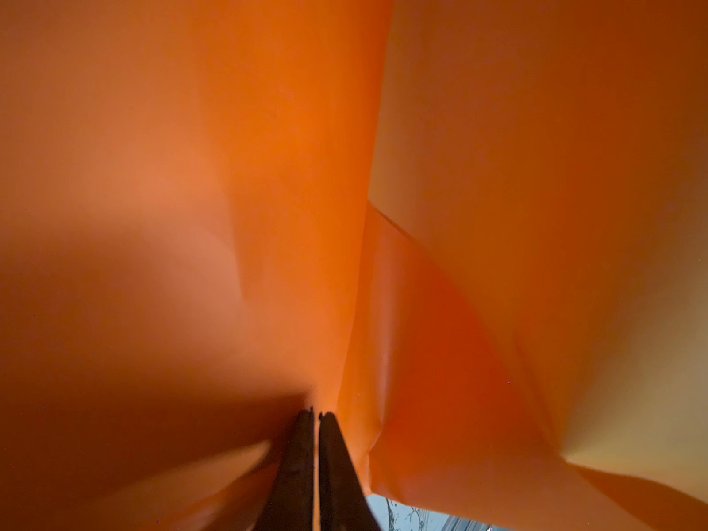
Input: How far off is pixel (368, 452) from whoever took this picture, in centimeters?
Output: Around 15 centimetres
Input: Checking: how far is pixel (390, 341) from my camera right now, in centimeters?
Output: Around 12 centimetres
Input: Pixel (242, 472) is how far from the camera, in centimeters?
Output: Around 8 centimetres
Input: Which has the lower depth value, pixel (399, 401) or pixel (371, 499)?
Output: Pixel (399, 401)
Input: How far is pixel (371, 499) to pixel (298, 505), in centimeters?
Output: Around 12 centimetres
